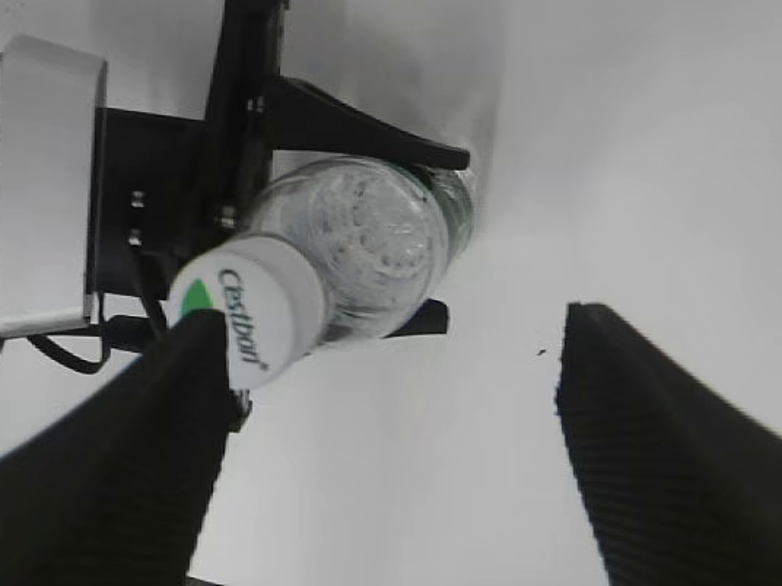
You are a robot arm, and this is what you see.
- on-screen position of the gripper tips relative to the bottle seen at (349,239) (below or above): below
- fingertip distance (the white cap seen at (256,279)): 46 mm
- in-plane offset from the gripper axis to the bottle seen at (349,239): left: 13 mm, then down: 26 mm
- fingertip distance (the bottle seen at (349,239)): 100 mm
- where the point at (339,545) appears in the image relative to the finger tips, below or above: below
